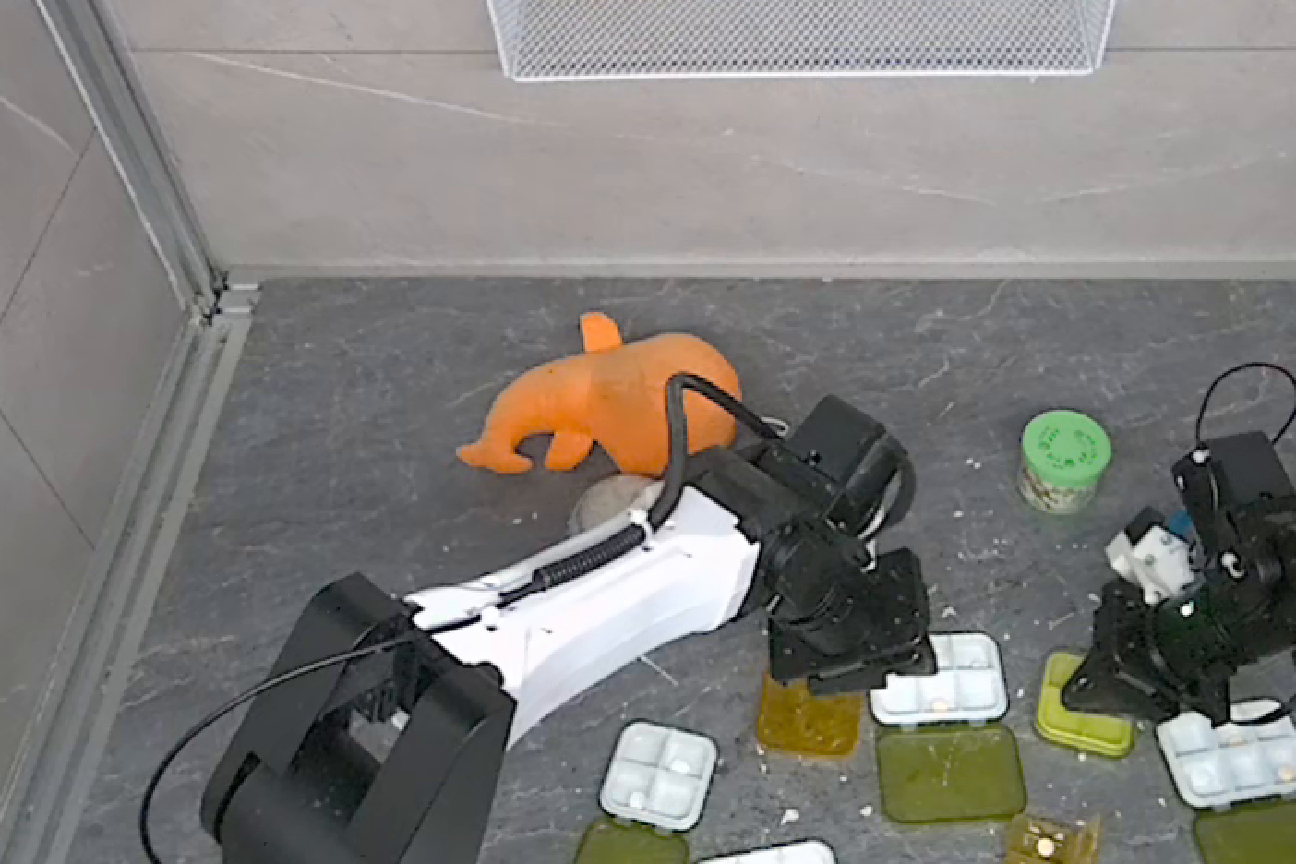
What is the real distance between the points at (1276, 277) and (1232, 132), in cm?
16.9
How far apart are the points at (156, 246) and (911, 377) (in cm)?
68.4
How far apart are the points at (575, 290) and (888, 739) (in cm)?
51.2
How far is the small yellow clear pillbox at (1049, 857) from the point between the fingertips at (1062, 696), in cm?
11.0
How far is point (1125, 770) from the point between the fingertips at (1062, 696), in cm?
6.6
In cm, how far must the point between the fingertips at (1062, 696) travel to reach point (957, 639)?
8.6
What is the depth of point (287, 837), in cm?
50.7
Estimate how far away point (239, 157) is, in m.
1.17
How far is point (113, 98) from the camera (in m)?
1.08
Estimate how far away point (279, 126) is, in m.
1.14
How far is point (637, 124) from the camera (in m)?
1.15
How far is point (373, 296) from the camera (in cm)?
122.3
